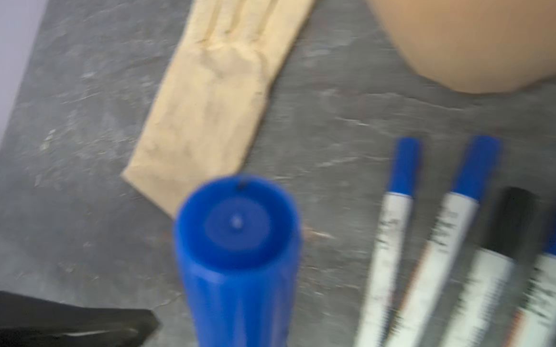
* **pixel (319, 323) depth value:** 223 mm.
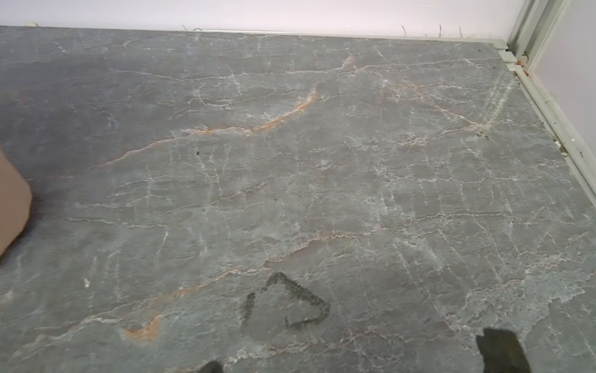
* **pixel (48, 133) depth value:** 286 mm.
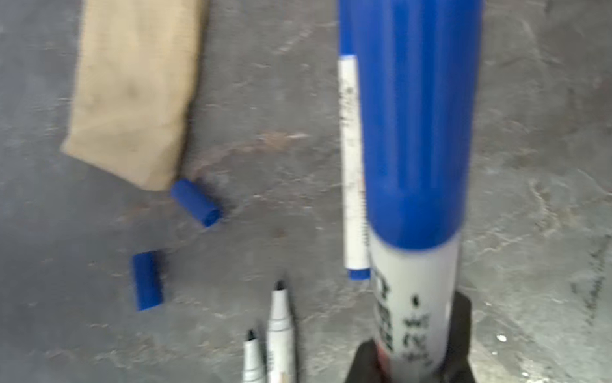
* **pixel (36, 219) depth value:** 446 mm.
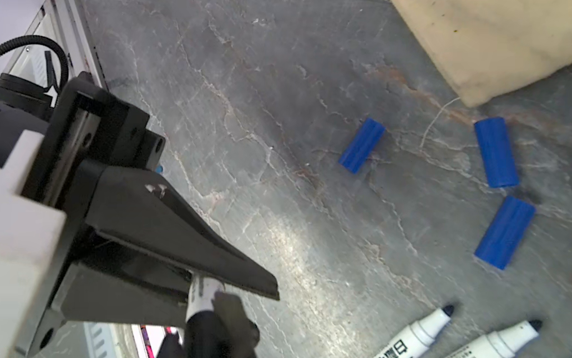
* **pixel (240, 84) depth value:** 325 mm.
